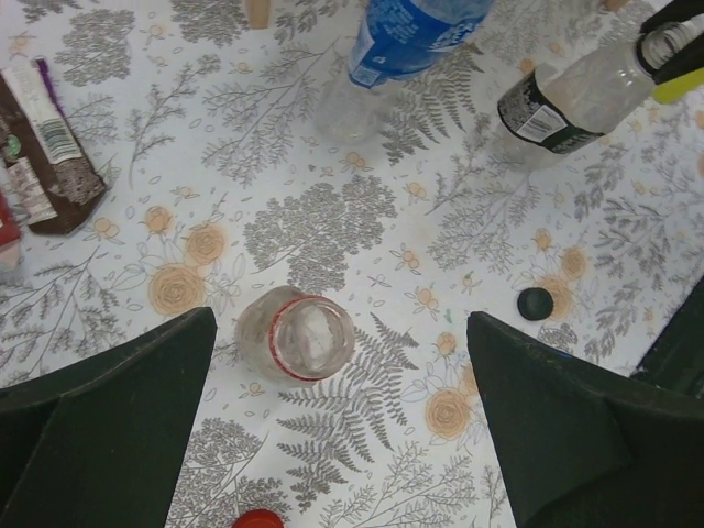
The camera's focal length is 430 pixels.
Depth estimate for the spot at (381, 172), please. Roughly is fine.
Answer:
I'd estimate 37cm.
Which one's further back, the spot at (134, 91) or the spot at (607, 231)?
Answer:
I think the spot at (607, 231).
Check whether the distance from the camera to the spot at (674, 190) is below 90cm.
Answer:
Yes
